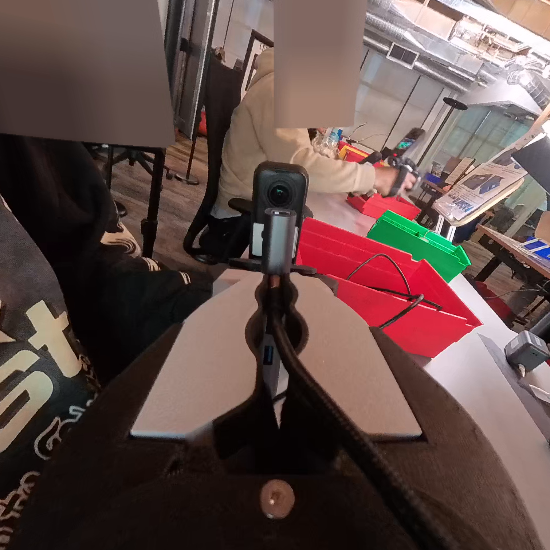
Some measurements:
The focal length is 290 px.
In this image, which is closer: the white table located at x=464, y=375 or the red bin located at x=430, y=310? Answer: red bin
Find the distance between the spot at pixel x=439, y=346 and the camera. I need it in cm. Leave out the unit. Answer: 48.7
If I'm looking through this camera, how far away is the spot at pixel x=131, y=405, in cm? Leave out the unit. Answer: 6.7
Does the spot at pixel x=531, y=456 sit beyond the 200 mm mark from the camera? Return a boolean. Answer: True
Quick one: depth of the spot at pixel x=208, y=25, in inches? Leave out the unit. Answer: 22.3
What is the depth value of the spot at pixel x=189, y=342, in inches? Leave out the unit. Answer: 3.4
